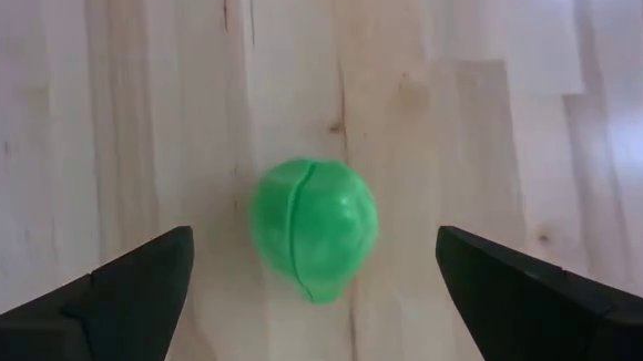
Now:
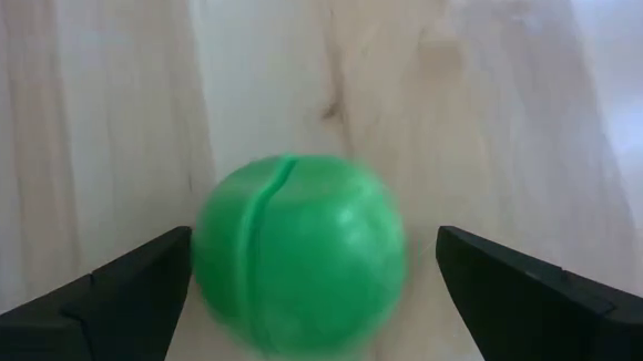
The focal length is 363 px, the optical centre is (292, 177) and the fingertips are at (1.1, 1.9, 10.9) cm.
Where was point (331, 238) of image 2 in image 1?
[336, 212]
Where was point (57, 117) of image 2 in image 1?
[144, 114]
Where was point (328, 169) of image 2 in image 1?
[336, 171]
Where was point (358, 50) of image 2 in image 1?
[358, 86]
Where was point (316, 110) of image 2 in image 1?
[325, 125]
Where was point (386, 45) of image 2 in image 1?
[377, 84]
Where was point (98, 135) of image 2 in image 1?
[173, 131]
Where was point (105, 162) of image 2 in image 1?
[178, 151]
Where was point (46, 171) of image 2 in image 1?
[135, 154]
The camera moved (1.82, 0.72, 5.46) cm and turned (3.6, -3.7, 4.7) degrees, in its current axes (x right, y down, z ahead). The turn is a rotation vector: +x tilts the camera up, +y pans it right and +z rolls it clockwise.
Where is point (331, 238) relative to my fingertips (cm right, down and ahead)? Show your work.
Same point in image 1: (336, 212)
Lens distortion: small
Corrected for the turn = (336, 212) rotated by (-3.6, 3.7, -4.7) degrees = (364, 231)
Disparity in x = 364 − 331 = 33 px
Pixels from centre = 364 − 292 = 72 px
Depth = (focal length × move right − pixels from centre × move ahead) / disparity = (363 × 1.82 − 72 × 5.46) / 33 = (660.66 − 393.12) / 33 = 267.54 / 33 = 8.1 cm
Right of the camera = (x − centre x) × depth / focal length = (331 − 292) × 8.1 / 363 = 0.9 cm
Down from the camera = (y − centre y) × depth / focal length = (238 − 177) × 8.1 / 363 = 1.4 cm
From the fingertips = (right, down, depth) − fingertips = (0.9, 1.4, 8.1) − (1.1, 1.9, 10.9) = (-0.2, -0.5, -2.8) cm
Would closing now pinch that exact spot? maybe
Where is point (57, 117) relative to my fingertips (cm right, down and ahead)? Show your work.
Same point in image 1: (144, 114)
Lens distortion: small
Corrected for the turn = (144, 114) rotated by (-3.6, 3.7, -4.7) degrees = (168, 149)
Disparity in x = 168 − 57 = 111 px
Pixels from centre = 168 − 292 = -124 px
Depth = (focal length × move right − pixels from centre × move ahead) / disparity = (363 × 1.82 − (-124) × 5.46) / 111 = (660.66 − (-677.04)) / 111 = 1337.7 / 111 = 12.1 cm
Right of the camera = (x − centre x) × depth / focal length = (57 − 292) × 12.1 / 363 = -7.8 cm
Down from the camera = (y − centre y) × depth / focal length = (117 − 177) × 12.1 / 363 = -2.0 cm
From the fingertips = (right, down, depth) − fingertips = (-7.8, -2.0, 12.1) − (1.1, 1.9, 10.9) = (-8.9, -3.9, 1.2) cm
Would closing now pinch that exact spot? no
